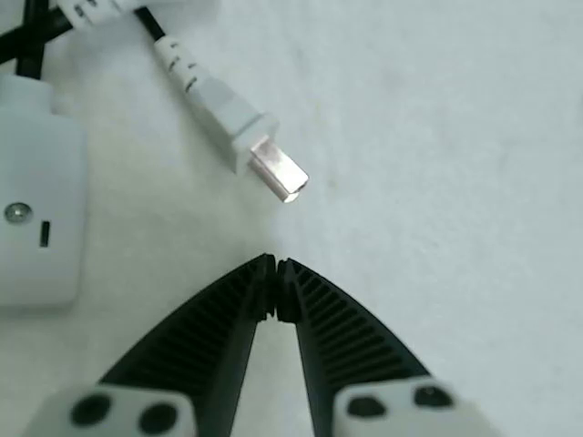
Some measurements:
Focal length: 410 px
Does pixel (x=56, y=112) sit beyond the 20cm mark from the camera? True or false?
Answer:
False
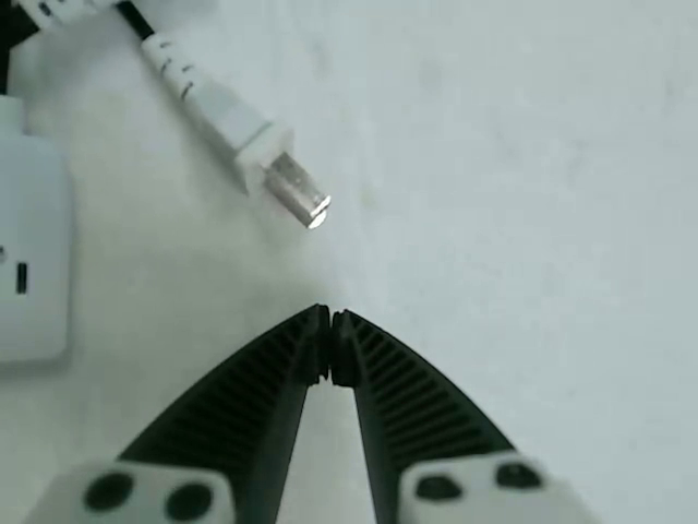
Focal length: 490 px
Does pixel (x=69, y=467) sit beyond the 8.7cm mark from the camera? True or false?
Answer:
True
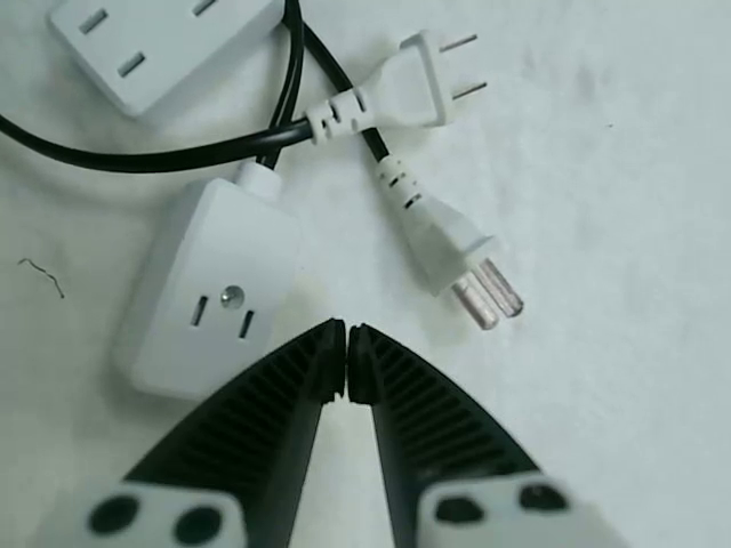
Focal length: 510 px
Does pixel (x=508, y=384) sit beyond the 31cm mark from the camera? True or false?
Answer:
False
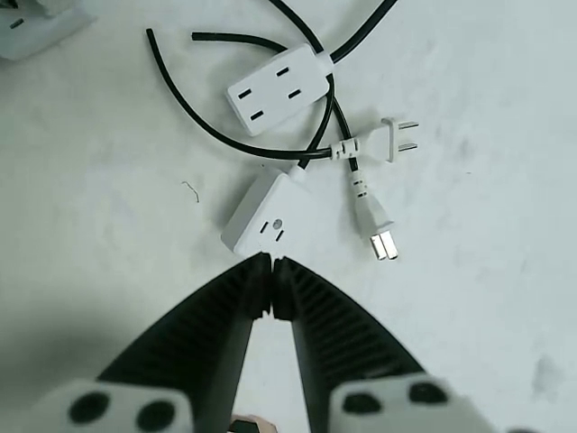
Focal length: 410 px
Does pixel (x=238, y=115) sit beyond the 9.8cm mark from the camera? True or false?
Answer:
True
